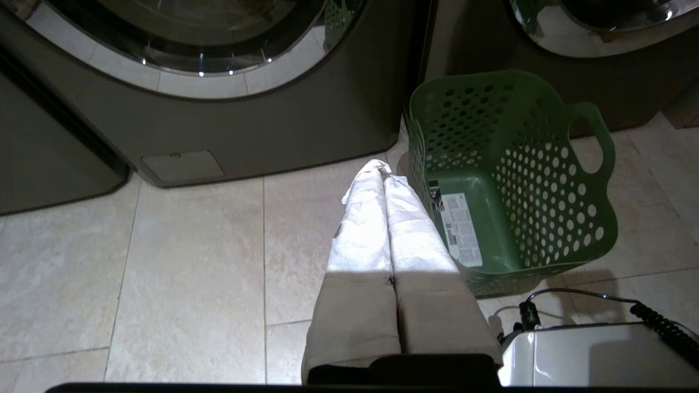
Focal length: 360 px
Compare pixel (x=633, y=219) with pixel (x=679, y=376): which one is closer to the camera?
A. pixel (x=633, y=219) B. pixel (x=679, y=376)
B
Is the distance from the camera to pixel (x=689, y=175) smaller than the distance from the camera to pixel (x=629, y=54)?
A. Yes B. No
B
Compute the norm of the vector from pixel (x=443, y=174) to pixel (x=679, y=376).
A. 566 millimetres B. 181 millimetres C. 320 millimetres D. 1001 millimetres
A
Pick the farther one: pixel (x=443, y=174) or pixel (x=53, y=77).
A. pixel (x=53, y=77) B. pixel (x=443, y=174)
B
What's the 3D distance pixel (x=633, y=219) to pixel (x=27, y=102)?
A. 1325 millimetres B. 2755 millimetres
A
Say whether pixel (x=27, y=102) is located less than 1000 millimetres from the camera that shot this.
A. Yes B. No
A
Estimate how far pixel (x=629, y=54) lies from pixel (x=689, y=175) in the physical scene.
A. 429 millimetres B. 178 millimetres C. 276 millimetres
A
